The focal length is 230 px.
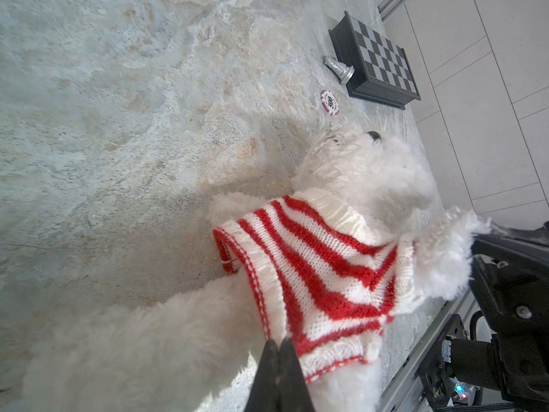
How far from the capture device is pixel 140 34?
0.717ft

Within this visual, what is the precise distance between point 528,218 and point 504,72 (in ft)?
1.03

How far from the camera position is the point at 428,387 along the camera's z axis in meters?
0.33

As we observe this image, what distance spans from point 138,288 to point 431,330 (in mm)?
469

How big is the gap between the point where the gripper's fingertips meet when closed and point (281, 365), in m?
0.02

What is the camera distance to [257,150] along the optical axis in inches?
10.40

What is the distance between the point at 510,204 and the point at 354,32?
20.56 inches

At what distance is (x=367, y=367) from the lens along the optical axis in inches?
4.21

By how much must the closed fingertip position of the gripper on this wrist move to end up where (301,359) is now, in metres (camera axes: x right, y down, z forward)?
(0.011, 0.007, 0.006)

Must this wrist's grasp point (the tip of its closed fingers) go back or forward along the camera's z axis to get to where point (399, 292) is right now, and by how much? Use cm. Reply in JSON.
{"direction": "forward", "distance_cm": 3.5}

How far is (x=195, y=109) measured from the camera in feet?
0.76

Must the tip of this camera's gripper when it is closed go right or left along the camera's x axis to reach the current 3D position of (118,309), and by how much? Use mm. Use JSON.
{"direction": "left", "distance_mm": 105}

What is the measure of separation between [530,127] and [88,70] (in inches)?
30.55

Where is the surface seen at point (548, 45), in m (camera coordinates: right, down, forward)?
(0.557, -0.304, 0.478)

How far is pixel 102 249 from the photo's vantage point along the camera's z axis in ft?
0.52

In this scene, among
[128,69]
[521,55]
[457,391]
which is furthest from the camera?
[521,55]

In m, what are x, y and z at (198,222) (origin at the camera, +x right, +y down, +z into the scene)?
(-0.066, 0.015, 0.202)

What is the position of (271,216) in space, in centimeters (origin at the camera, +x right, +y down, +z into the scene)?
(-0.2, 0.7, 15.8)

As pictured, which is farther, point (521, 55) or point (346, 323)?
point (521, 55)

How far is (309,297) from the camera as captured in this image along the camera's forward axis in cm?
11.7

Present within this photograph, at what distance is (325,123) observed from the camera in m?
0.36

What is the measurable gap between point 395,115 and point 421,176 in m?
0.42

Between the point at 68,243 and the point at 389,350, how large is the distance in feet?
1.25

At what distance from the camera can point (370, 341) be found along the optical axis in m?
0.11

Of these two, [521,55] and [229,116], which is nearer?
[229,116]

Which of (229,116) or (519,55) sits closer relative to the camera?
(229,116)

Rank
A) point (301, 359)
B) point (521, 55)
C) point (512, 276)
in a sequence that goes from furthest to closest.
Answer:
point (521, 55) → point (512, 276) → point (301, 359)
